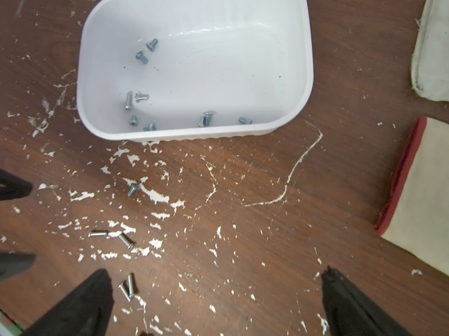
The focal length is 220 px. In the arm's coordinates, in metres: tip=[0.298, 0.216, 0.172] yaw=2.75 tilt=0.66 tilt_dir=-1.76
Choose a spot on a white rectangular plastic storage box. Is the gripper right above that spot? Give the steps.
White rectangular plastic storage box: pixel (231, 57)
Going straight down, the gripper lands at: (236, 232)
Error right in the image ≈ -0.006 m
Error up in the image ≈ 0.203 m
Image right, in the arm's axes = (cos(yaw), sin(yaw)) = (cos(2.75), sin(2.75)) = (-0.924, 0.382)
Image up, in the arm's axes = (-sin(yaw), cos(yaw)) = (-0.382, -0.924)
Move = error right × image right + error up × image up = -0.006 × (-0.924, 0.382) + 0.203 × (-0.382, -0.924) = (-0.072, -0.190) m
Target = tip + move = (0.298, 0.216) + (-0.072, -0.190) = (0.226, 0.026) m
Length of the move = √((-0.072)² + (-0.190)²) = 0.203 m
Lined up (within 0.02 m)? 0.203 ≥ 0.02, so no
